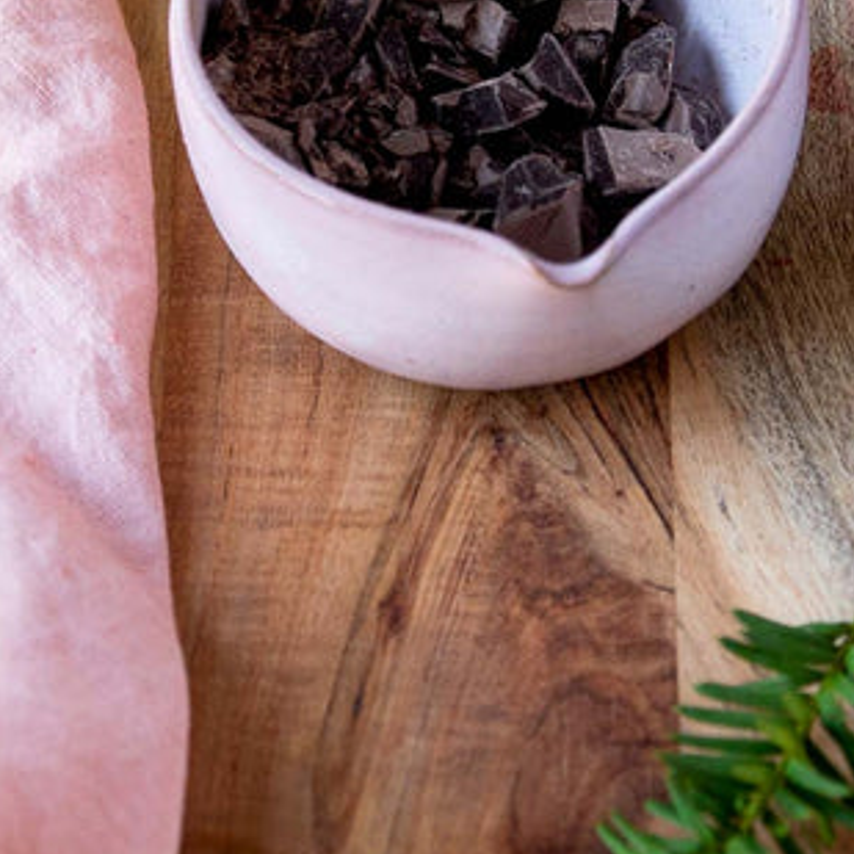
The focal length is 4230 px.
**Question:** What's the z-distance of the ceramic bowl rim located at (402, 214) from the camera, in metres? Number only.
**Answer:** 0.63

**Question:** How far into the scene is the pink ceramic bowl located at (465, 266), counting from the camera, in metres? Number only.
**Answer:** 0.63

